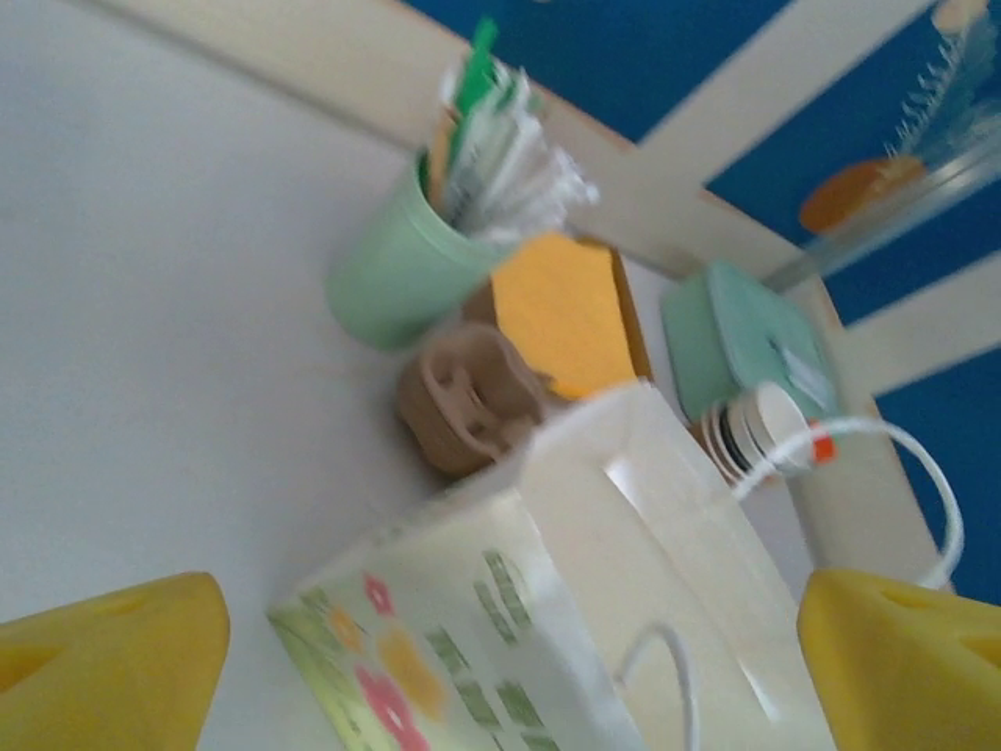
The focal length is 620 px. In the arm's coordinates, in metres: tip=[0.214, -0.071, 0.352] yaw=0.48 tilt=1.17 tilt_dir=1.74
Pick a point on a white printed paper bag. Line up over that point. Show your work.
White printed paper bag: pixel (474, 626)
Spot straight below the gripper: (137, 747)
Error right in the image: about 0.071 m
Error up in the image: about 0.028 m
Image right, in the arm's axes = (cos(yaw), sin(yaw)) = (cos(0.48), sin(0.48)) = (0.887, 0.462)
Image up, in the arm's axes = (-sin(yaw), cos(yaw)) = (-0.462, 0.887)
Move = error right * image right + error up * image up = 0.071 * (0.887, 0.462) + 0.028 * (-0.462, 0.887) = (0.050, 0.058) m
Goal = tip + move = (0.214, -0.071) + (0.050, 0.058) = (0.264, -0.013) m
Length of the move = sqrt(0.050^2 + 0.058^2) = 0.077 m
Lined up before moving (within 0.02 m)? 0.077 >= 0.02, so no
